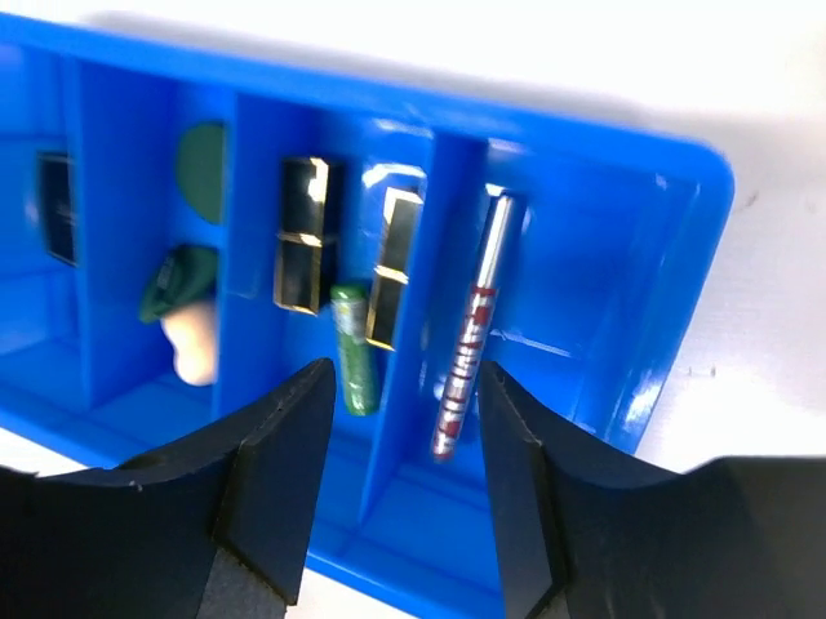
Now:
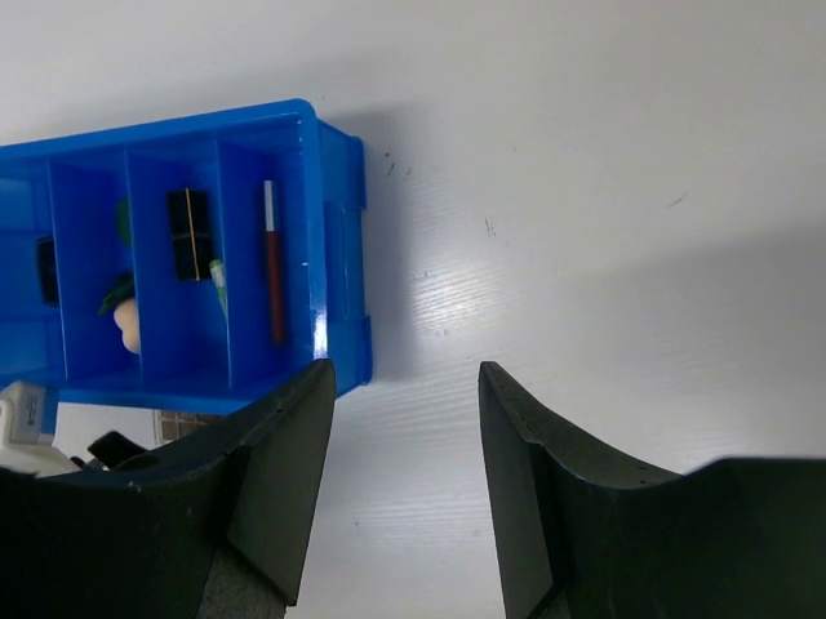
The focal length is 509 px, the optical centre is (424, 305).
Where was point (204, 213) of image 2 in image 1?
[340, 201]
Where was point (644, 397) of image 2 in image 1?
out of view
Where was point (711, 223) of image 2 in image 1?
out of view
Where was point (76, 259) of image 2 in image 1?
[110, 224]
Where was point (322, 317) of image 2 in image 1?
hidden
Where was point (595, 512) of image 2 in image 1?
on the gripper
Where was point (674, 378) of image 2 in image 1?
out of view
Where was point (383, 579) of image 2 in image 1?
out of view
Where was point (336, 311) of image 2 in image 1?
hidden
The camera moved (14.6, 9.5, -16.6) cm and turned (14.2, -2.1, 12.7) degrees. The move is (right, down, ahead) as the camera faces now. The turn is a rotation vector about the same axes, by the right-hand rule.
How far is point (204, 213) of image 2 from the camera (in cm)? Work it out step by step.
In image 1: (340, 201)
Lens distortion: small
Corrected for the turn = (340, 201) rotated by (-14.2, 2.1, -12.7) degrees = (354, 346)
Disparity in x = 354 − 204 = 150 px
Pixels from centre = 354 − 424 = -70 px
Depth = (focal length × move right − pixels from centre × move ahead) / disparity = (509 × 14.6 − (-70) × (-16.6)) / 150 = (7431.4 − 1162) / 150 = 6269.4 / 150 = 41.8 cm
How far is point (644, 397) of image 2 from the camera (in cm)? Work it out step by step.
In image 1: out of view, so can't triangulate
Depth by eye ≈ 33.4 cm
